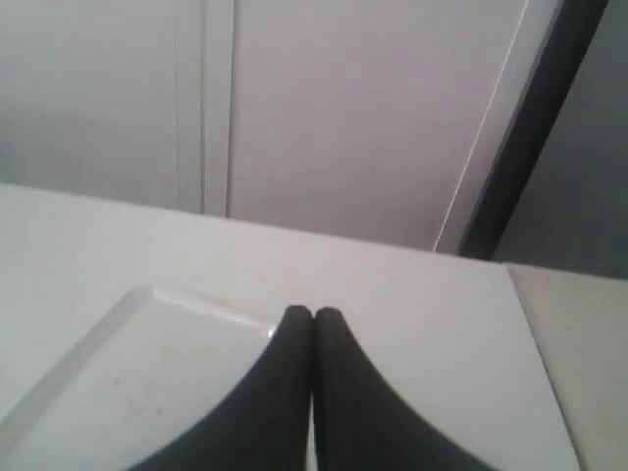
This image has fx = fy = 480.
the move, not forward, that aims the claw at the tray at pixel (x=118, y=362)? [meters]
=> left by 0.191 m / down by 0.238 m
